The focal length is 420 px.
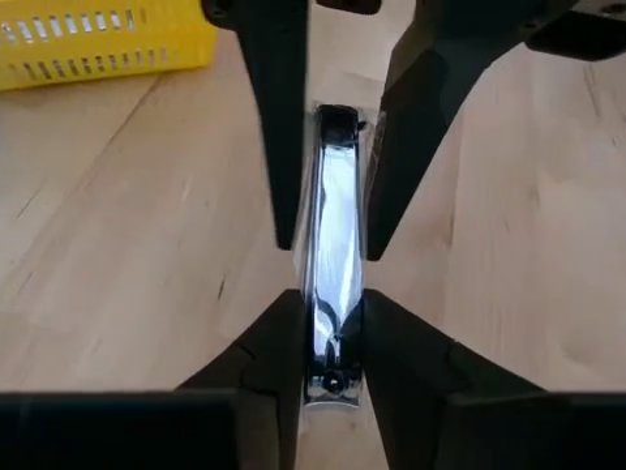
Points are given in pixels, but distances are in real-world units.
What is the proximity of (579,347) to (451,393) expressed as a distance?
16.8 centimetres

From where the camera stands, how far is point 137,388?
15.5 cm

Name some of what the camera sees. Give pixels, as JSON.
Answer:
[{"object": "clear wrap", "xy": [330, 276]}]

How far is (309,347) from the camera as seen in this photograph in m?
0.095

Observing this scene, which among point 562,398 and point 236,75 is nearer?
point 562,398

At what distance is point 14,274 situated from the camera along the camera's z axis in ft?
0.562

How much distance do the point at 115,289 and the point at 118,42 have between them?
13.3 centimetres

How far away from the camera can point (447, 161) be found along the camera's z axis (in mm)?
244

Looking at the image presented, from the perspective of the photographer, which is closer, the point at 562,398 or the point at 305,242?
the point at 562,398

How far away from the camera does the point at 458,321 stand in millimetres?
189

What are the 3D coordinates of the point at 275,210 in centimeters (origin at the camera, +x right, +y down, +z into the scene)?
(-0.9, -0.6, 10.5)

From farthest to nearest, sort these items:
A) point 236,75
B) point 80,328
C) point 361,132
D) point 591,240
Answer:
point 236,75 → point 591,240 → point 80,328 → point 361,132

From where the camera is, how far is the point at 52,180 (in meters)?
0.199

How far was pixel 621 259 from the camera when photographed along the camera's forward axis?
22.3 centimetres

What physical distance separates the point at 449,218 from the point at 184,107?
15.8 centimetres

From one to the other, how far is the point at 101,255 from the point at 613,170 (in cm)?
28.8

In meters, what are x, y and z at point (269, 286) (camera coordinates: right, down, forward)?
(-0.019, 0.023, 0.185)

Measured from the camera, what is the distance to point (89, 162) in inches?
8.19
